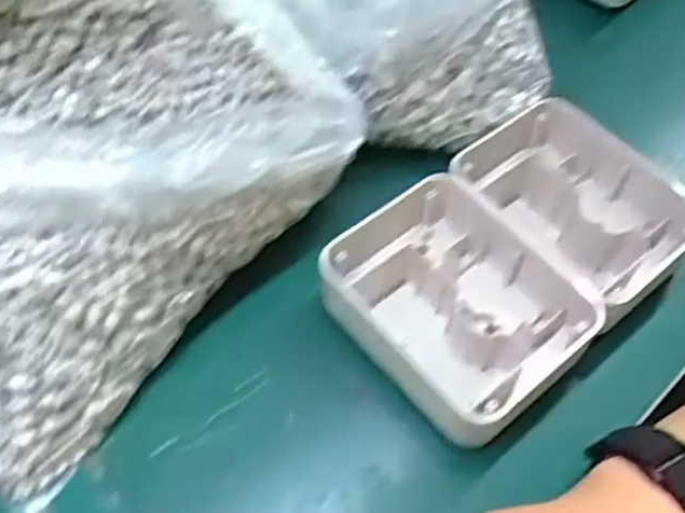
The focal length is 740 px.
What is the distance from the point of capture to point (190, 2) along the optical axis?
42.4 cm

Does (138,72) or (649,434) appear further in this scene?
(138,72)

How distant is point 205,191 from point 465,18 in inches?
7.86

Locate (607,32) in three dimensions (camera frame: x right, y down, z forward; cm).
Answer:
(20.3, -17.1, 56.1)

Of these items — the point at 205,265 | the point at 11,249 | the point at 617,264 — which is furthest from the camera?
the point at 617,264

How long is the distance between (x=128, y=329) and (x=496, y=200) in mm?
222

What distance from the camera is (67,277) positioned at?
0.340 metres

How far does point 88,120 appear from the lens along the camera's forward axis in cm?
40.8

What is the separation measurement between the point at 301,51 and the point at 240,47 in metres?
0.035

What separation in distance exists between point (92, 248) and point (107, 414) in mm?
85

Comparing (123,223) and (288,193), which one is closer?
(123,223)

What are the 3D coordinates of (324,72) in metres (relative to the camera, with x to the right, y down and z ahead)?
(-0.010, -0.099, 0.399)

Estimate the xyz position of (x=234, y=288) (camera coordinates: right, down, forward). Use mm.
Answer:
(-60, 18, 413)

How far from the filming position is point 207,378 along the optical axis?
404 millimetres

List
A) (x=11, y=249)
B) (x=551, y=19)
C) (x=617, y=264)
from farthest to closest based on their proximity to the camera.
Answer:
(x=551, y=19) → (x=617, y=264) → (x=11, y=249)

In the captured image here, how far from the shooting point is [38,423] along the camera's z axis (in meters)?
0.343

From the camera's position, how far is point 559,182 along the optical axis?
1.501 ft

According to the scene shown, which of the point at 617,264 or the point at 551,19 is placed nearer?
the point at 617,264

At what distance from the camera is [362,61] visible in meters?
0.424

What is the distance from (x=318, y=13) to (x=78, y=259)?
0.189 metres

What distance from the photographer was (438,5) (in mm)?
426

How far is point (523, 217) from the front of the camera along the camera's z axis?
44.8 cm

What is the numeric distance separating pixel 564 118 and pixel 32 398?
13.44 inches
